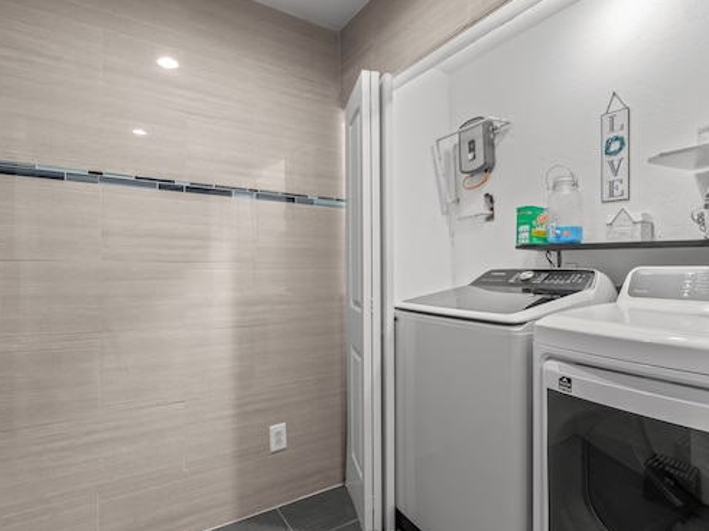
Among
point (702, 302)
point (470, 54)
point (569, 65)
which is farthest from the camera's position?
point (470, 54)

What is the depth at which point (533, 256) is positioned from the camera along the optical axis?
6.27 feet

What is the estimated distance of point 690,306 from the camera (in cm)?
118

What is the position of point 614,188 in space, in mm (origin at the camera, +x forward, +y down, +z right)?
(1604, -292, 987)

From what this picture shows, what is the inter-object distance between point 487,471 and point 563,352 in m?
0.50

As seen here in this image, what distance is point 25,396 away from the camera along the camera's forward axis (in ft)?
5.64

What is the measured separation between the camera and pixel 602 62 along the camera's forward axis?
166 centimetres

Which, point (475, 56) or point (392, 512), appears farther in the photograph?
point (475, 56)

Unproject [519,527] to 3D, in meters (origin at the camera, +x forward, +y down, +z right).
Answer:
(1.25, 0.78, 0.49)

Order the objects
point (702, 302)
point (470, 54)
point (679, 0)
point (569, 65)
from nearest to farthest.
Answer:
point (702, 302) < point (679, 0) < point (569, 65) < point (470, 54)

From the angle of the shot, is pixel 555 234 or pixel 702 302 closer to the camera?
pixel 702 302

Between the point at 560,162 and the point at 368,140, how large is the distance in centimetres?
82

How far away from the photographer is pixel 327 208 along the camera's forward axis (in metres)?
2.41

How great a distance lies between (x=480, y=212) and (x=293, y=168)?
3.22 feet

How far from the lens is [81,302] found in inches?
71.8

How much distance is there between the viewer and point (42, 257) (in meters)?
1.76

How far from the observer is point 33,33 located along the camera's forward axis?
1784 mm

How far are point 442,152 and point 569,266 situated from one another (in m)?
0.98

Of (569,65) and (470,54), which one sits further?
(470,54)

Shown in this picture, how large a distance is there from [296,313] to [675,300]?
5.40ft

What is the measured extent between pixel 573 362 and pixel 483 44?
1.59 m

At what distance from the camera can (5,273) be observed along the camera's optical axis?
5.59 ft

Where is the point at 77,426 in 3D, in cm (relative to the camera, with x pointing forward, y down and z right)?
(180, 64, -108)
